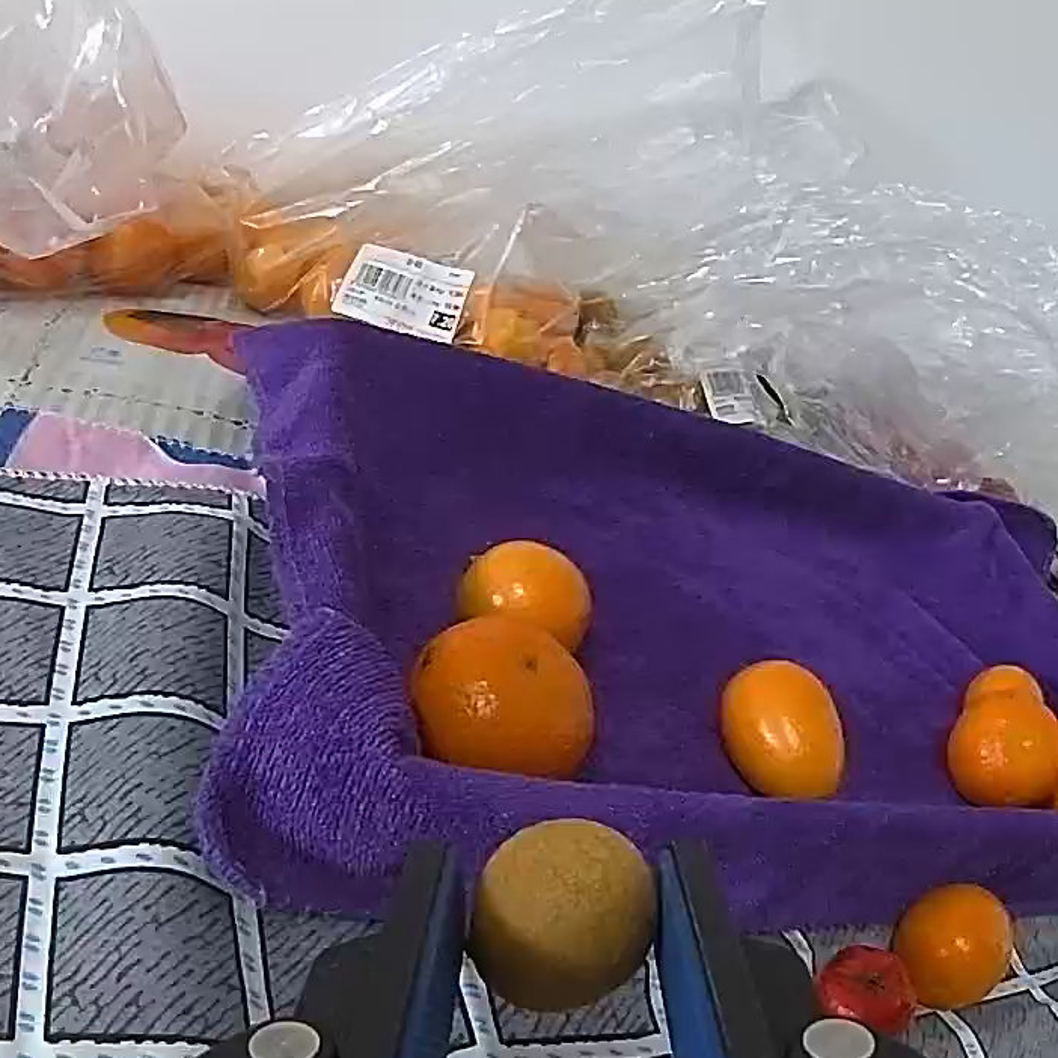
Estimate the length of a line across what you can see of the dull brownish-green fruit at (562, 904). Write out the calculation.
Real span ≈ 2.4 cm
Opposite edges: (562, 820), (562, 1010)
Span in the image = 1010 - 820 = 190 px
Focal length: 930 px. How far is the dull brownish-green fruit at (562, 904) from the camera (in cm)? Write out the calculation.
Depth = focal length * real span / span in the image = 930 * 2.4 / 190 = 11.7 cm
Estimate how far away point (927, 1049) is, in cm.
19.5
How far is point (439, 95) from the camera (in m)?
0.353
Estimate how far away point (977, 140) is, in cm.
48.4
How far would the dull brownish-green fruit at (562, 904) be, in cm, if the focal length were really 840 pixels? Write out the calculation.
Depth = focal length * real span / span in the image = 840 * 2.4 / 190 = 10.6 cm
